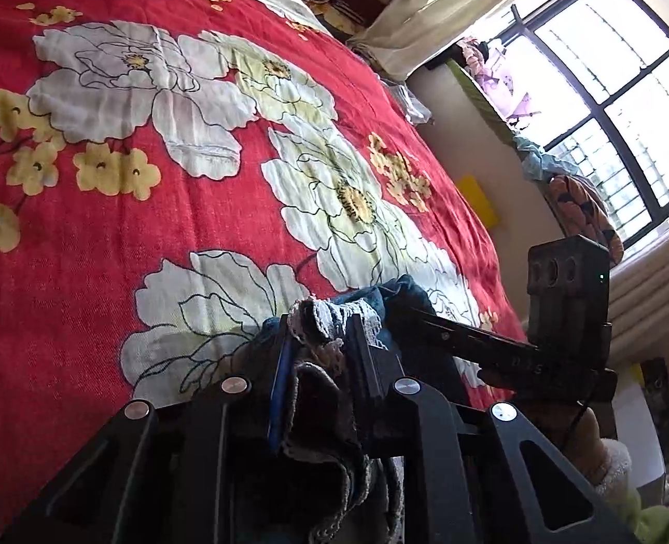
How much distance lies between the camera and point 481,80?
1.530 meters

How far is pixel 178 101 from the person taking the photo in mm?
152

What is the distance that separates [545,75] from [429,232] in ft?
7.885

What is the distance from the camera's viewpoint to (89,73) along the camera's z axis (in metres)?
0.109

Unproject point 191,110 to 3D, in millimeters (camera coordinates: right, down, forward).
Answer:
(-84, -94, 157)

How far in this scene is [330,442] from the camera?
0.091 metres

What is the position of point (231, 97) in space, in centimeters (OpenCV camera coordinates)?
(-7.1, -12.0, 19.0)

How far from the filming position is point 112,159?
11.1 centimetres

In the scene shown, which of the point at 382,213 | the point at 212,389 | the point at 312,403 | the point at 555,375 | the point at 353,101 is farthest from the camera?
the point at 353,101

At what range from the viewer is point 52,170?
0.287 ft

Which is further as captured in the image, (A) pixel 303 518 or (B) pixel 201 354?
(B) pixel 201 354

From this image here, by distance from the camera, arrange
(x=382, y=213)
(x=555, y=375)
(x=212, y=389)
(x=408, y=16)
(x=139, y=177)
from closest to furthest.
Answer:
(x=212, y=389) < (x=139, y=177) < (x=555, y=375) < (x=382, y=213) < (x=408, y=16)

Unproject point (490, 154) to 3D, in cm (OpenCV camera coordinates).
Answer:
(82.5, -59.2, 144.5)

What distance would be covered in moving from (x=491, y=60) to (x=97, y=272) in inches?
88.33

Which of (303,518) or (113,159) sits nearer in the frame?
(303,518)

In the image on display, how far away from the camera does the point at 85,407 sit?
0.072 metres

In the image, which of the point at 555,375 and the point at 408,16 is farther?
the point at 408,16

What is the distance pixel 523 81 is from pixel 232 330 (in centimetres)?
248.8

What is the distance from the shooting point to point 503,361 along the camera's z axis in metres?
0.156

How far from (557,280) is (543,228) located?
1.443 metres

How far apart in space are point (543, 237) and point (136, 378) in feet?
5.447

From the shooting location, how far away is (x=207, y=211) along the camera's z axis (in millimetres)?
142

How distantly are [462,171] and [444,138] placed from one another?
0.217m
